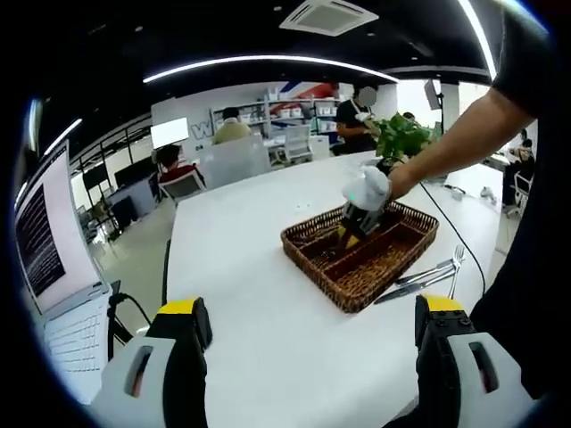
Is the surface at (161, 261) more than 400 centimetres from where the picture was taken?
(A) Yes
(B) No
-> (B) No
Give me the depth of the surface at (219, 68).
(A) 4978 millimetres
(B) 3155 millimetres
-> (B) 3155 millimetres
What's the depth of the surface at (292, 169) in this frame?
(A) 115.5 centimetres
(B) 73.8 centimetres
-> (A) 115.5 centimetres
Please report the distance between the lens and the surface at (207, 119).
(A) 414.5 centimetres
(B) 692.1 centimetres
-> (A) 414.5 centimetres
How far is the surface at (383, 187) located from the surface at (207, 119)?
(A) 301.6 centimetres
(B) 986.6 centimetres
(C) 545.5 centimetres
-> (C) 545.5 centimetres
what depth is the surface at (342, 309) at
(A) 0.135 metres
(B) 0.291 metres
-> (B) 0.291 metres
